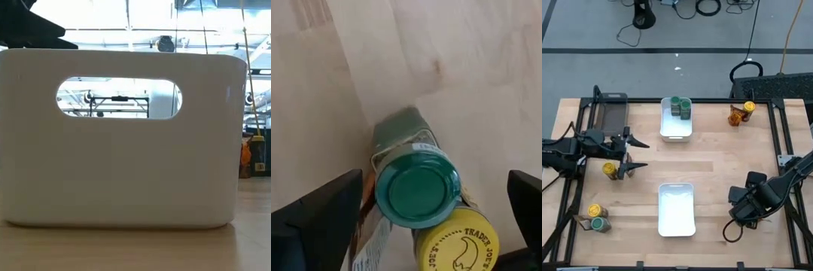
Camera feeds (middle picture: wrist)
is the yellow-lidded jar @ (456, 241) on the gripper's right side yes
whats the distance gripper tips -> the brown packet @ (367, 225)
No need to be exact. 0.06 m
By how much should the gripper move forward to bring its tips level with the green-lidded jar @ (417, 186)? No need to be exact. 0.01 m
